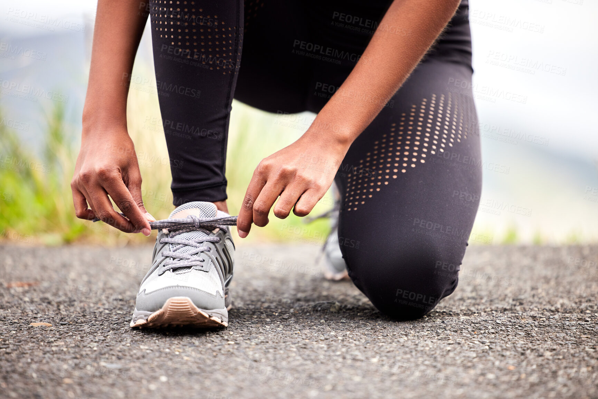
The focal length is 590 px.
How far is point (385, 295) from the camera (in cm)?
67.5
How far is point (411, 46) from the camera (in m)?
0.639
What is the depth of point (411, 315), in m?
0.679
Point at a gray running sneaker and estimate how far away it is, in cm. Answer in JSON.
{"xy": [188, 271], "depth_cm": 62.4}
